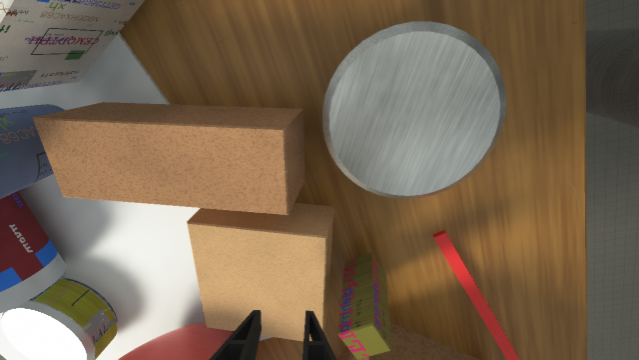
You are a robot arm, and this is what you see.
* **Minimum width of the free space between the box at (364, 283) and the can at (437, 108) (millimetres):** 60
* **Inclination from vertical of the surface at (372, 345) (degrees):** 90
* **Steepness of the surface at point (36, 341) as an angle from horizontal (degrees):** 0
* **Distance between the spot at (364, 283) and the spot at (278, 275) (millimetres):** 55
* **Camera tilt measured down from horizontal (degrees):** 64
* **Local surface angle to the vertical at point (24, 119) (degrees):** 3
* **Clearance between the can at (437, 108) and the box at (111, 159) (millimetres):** 15
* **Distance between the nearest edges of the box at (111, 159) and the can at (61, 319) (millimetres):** 135
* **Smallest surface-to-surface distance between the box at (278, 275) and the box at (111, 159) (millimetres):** 17
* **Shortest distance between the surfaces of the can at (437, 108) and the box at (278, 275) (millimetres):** 34
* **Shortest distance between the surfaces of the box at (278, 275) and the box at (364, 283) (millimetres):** 10
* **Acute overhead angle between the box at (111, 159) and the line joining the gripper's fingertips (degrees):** 1
